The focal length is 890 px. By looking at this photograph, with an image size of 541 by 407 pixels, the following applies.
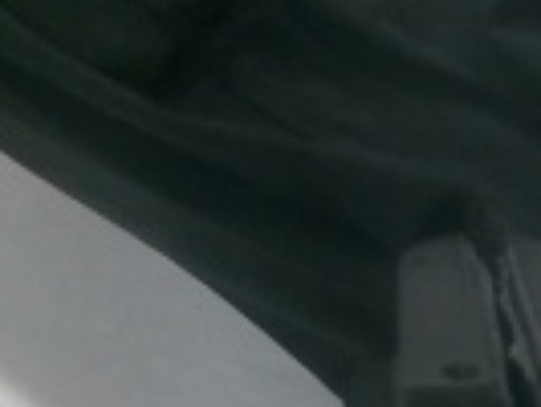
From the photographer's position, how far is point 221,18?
0.717 feet

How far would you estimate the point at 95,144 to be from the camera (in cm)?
19.4

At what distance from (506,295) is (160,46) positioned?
13.4 cm

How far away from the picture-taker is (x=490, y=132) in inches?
7.61

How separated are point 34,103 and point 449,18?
9.5 cm

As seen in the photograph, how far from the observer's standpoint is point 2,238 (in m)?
0.219

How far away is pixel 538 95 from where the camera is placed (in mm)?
193

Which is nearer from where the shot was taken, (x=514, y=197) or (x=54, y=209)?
(x=514, y=197)

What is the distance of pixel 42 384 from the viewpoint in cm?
18.9

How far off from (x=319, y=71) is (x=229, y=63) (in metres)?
0.022

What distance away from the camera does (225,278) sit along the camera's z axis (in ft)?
0.588

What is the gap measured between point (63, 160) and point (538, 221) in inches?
3.95

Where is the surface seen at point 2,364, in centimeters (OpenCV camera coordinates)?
(-5.5, 3.4, 19.4)

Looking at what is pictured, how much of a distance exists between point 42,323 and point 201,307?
1.35 inches

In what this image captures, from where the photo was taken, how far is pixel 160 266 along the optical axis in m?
0.206

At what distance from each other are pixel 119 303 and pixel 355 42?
8.0cm

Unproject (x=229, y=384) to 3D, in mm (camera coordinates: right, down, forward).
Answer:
(-8, 37, 182)

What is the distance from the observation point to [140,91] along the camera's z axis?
0.206 meters

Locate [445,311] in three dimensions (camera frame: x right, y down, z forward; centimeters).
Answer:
(1.8, 1.1, 9.0)
